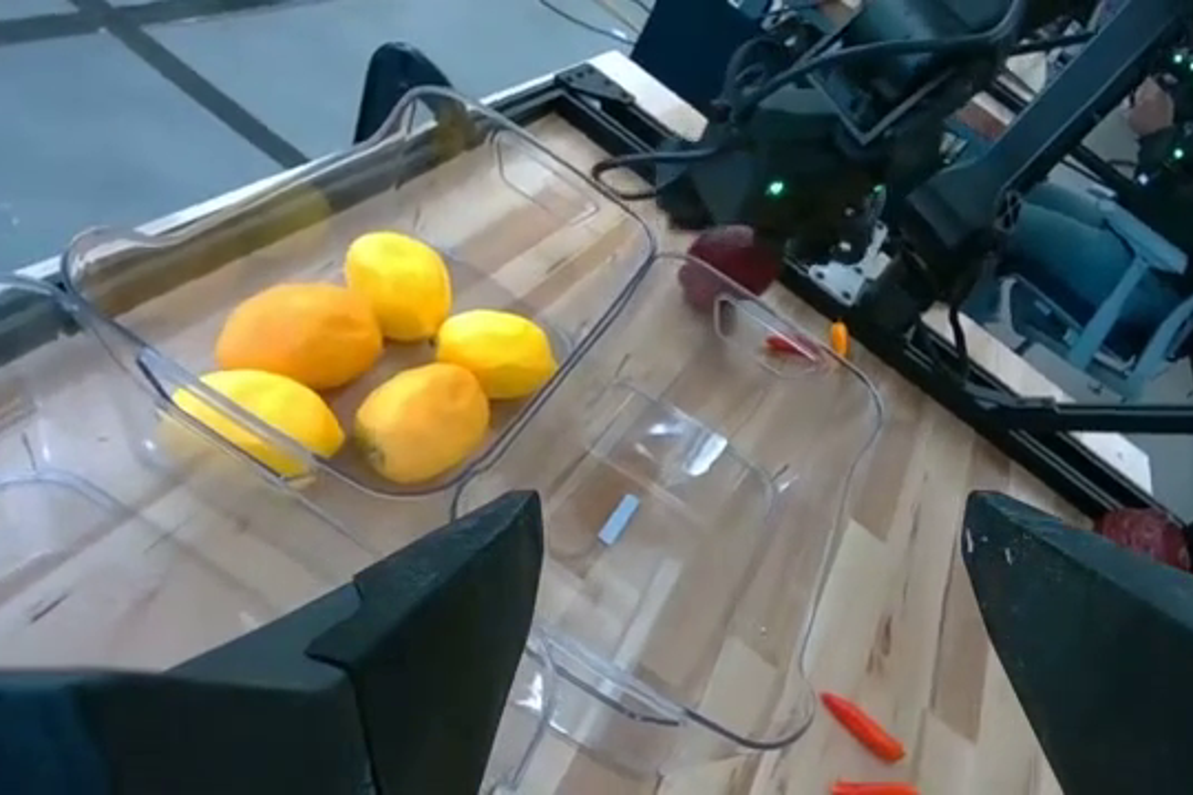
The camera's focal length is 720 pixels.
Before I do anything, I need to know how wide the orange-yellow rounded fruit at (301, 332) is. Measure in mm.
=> about 72 mm
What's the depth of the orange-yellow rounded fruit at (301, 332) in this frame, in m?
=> about 0.342 m
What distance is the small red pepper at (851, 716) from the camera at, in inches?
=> about 16.4 in
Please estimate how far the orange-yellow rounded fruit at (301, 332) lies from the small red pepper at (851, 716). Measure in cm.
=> about 36.2 cm
